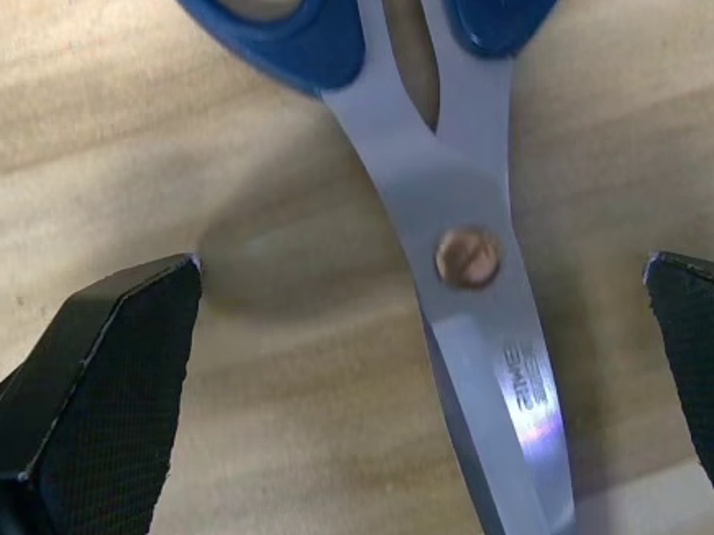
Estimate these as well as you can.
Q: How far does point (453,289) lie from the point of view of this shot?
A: It's 0.096 m away.
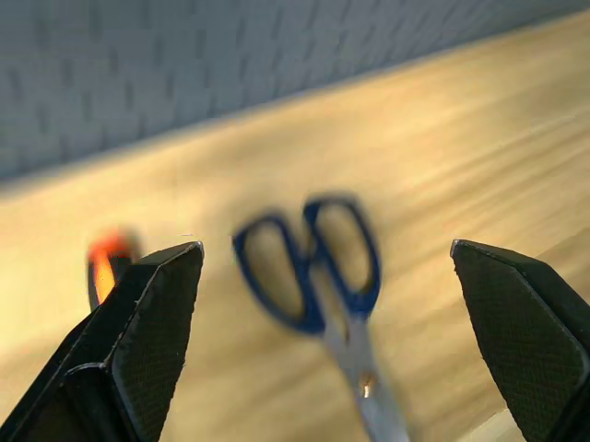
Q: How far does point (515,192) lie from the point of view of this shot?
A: It's 0.247 m away.
